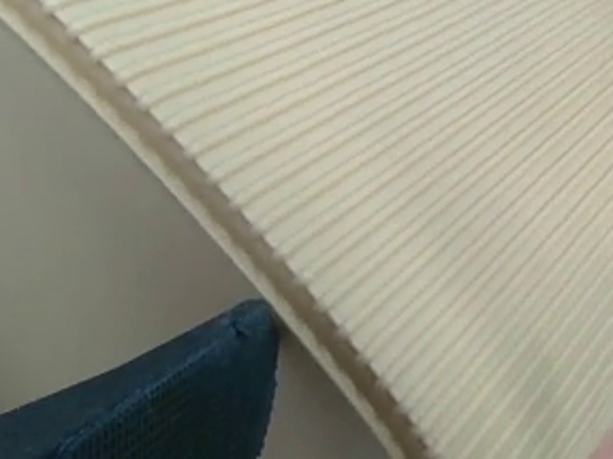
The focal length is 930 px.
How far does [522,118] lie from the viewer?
20.7 centimetres

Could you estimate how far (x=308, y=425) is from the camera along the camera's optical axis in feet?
0.53

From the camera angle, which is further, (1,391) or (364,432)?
(1,391)

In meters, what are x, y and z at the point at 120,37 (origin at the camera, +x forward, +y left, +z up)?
(0.161, 0.029, 0.031)

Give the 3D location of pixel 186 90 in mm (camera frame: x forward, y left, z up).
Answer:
(161, 19, 23)

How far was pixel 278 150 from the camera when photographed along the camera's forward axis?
16.4cm

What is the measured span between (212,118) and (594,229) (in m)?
0.10

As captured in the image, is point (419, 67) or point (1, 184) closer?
point (1, 184)

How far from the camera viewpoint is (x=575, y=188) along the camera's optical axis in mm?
208

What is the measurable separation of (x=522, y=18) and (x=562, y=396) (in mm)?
99

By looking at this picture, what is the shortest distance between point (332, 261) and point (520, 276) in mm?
48

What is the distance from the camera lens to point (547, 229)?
197mm

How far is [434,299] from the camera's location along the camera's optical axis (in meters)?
0.17

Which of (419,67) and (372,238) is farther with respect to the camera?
(419,67)

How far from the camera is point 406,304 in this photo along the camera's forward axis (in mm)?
162

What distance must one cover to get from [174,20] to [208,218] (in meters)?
0.04

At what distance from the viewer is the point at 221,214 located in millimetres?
155

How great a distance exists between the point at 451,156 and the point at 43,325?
0.08 metres

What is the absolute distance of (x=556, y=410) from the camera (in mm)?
183

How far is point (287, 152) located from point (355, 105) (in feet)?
0.07

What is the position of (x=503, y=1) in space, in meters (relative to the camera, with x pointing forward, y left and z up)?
(0.229, -0.049, 0.058)
